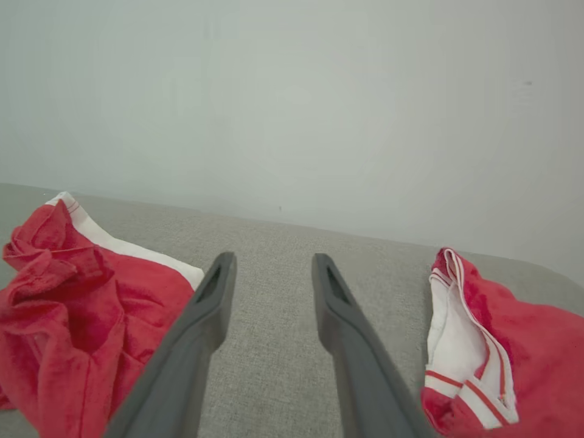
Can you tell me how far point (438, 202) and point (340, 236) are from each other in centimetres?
30.7

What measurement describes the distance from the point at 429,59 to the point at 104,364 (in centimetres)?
57.9

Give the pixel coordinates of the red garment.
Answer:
(66, 305)

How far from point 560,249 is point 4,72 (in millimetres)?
1286

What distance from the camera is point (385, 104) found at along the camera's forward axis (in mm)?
537

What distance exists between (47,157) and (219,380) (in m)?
0.844

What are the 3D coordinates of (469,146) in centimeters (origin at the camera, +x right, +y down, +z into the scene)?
(31.7, -13.0, 54.8)

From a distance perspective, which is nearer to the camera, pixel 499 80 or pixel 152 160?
pixel 499 80

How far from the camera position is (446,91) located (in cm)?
51.2

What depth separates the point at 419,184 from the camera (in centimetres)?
59.7

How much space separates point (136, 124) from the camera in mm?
643

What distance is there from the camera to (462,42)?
0.474m

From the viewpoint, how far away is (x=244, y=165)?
2.107 feet

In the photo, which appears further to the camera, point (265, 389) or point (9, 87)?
point (9, 87)

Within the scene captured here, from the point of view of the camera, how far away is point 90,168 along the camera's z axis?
0.731 m

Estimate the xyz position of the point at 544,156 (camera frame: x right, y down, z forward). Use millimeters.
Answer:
(441, -110, 535)

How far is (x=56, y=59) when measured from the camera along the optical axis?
0.608 metres

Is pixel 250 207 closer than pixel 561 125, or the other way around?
pixel 561 125
